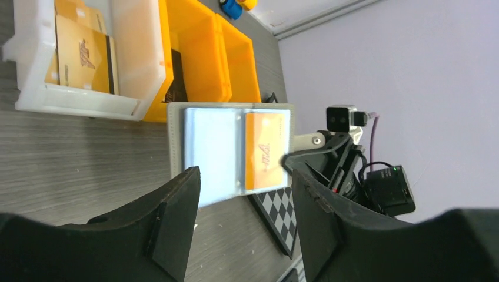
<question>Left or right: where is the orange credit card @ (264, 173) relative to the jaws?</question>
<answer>right</answer>
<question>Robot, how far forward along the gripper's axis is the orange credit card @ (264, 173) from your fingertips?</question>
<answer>3.0 inches</answer>
